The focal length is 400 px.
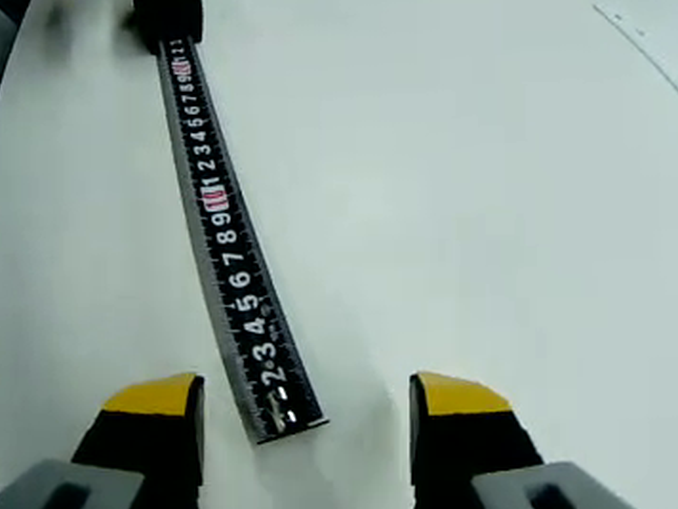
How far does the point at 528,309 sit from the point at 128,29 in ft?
1.043

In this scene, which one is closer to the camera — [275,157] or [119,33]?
[275,157]

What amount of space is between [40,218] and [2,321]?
0.058 meters

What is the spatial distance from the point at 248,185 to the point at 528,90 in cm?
19.9

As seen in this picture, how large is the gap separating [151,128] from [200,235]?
0.270 feet

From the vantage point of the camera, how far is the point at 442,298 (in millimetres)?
173

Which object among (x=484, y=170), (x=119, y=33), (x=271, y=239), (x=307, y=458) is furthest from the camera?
(x=119, y=33)

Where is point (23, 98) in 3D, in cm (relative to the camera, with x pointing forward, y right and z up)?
(20.0, -21.8, 10.0)

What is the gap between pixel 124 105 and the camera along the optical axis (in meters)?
0.202

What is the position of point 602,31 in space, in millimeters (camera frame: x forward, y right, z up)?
(303, 282, 213)

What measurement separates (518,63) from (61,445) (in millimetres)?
354

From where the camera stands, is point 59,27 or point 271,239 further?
point 59,27

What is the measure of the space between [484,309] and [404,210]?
0.197 feet

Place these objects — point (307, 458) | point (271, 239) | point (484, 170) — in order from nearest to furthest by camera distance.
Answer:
point (307, 458)
point (271, 239)
point (484, 170)

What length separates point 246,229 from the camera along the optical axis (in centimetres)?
16.3

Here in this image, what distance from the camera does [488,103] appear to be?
0.229 meters

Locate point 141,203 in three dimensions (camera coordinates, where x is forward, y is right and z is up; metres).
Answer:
(0.177, -0.095, 0.023)

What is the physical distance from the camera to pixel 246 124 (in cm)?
20.3

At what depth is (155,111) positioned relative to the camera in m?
0.202

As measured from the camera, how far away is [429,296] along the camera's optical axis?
173mm

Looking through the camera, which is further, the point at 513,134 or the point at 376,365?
the point at 513,134

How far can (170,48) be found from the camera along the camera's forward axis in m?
0.211

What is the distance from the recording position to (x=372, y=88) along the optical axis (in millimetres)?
223
